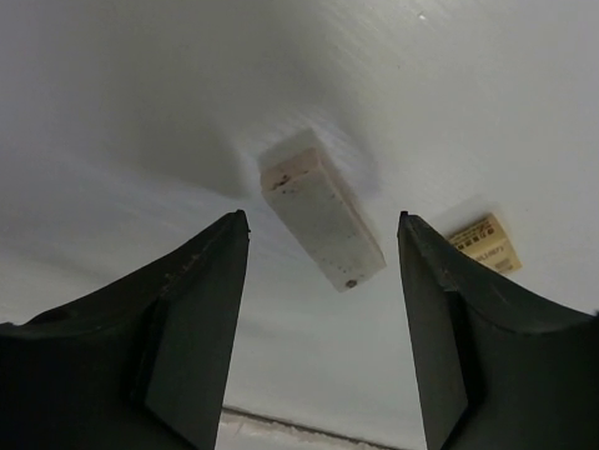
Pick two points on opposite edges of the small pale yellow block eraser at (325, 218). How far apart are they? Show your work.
Physical size ~ 2.2 cm
Edge pixels: (297, 238), (351, 200)
Apparent size = sqrt((351 - 297)**2 + (238 - 200)**2) = 66 px
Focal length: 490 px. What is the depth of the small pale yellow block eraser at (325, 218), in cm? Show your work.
Depth = focal length * physical size / apparent size = 490 * 2.2 / 66 = 16.3 cm
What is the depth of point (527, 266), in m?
0.208
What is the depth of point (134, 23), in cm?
12.3
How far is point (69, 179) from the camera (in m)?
0.144
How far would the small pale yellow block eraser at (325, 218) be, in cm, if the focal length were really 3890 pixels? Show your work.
Depth = focal length * physical size / apparent size = 3890 * 2.2 / 66 = 129.7 cm
